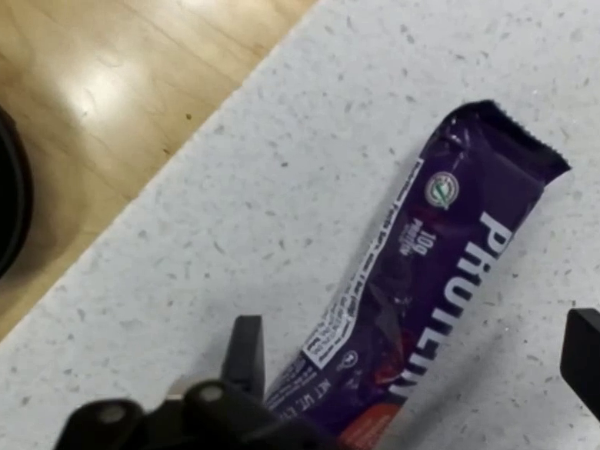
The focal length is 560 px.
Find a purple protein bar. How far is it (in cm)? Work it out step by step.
Location: (483, 171)
Opposite edges: (370, 247), (462, 312)
Size in pixels = sqrt((462 - 370)^2 + (312 - 247)^2) = 113 px
True size ≈ 3.2 cm
Distance = focal length * true size / size in pixels = 560 * 3.2 / 113 = 15.9 cm
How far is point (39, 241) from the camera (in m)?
0.31
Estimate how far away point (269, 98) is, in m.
0.16
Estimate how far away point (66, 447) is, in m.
0.10
